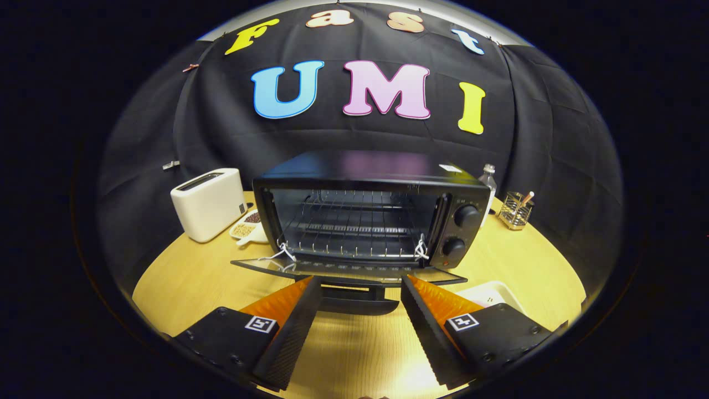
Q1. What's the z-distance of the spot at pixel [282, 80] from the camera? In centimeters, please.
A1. roughly 53.2cm

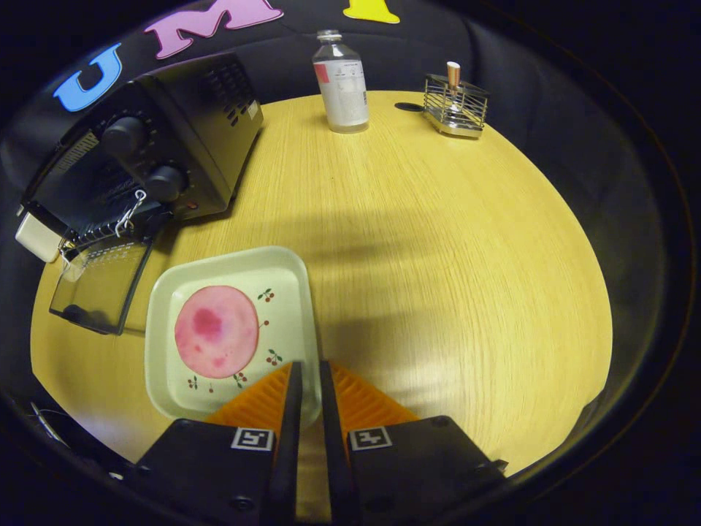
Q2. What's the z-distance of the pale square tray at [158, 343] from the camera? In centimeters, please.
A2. roughly 14.1cm

